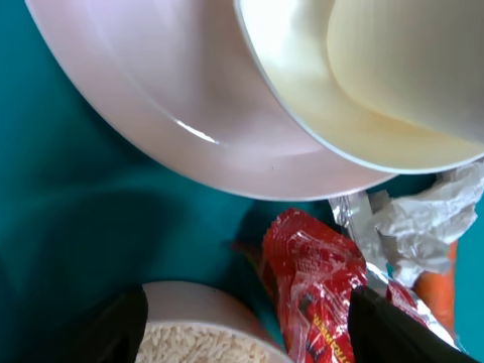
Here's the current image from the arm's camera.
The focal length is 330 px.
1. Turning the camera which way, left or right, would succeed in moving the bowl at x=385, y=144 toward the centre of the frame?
Right.
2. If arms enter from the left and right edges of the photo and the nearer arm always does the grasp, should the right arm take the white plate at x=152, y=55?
No.
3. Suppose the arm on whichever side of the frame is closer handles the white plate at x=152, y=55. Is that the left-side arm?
Yes.
